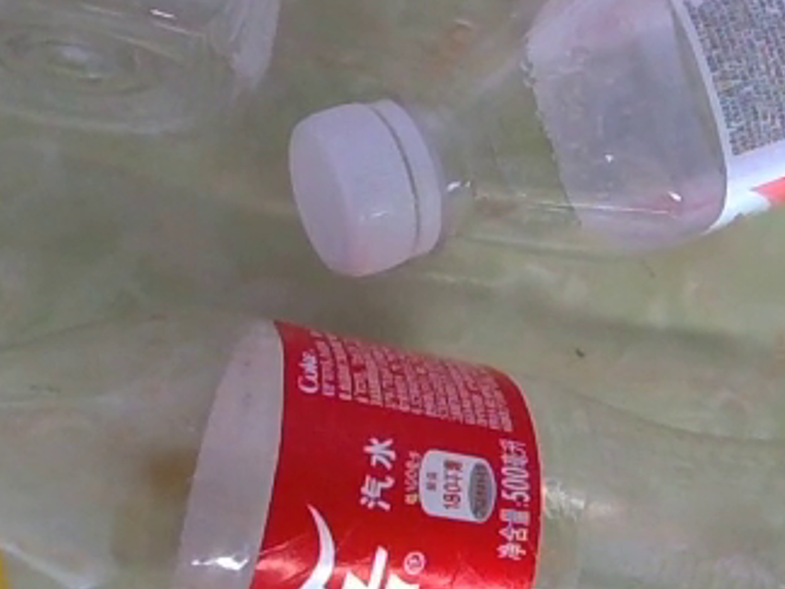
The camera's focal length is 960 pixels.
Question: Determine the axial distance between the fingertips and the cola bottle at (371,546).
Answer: 3.2 cm from the fingertips.

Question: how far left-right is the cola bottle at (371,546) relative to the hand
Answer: About 1.6 cm to the left.

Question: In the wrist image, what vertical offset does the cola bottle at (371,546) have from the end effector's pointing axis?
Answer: Around 3.9 cm down, I think.

